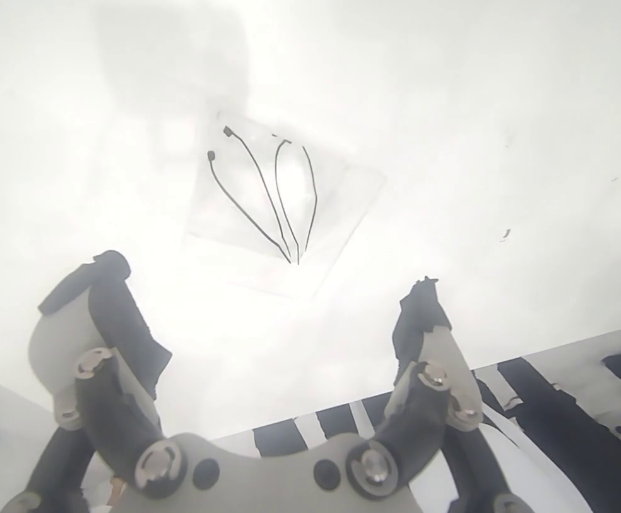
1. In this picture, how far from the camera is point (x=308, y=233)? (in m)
The depth is 0.215 m.
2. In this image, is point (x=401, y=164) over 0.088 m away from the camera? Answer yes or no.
Yes.
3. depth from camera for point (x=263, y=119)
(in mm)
I'd estimate 166 mm.
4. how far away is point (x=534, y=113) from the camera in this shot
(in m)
Roughly 0.205 m.
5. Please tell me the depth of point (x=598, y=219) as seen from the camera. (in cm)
Around 27.2 cm.
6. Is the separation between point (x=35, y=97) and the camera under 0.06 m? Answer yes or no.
No.
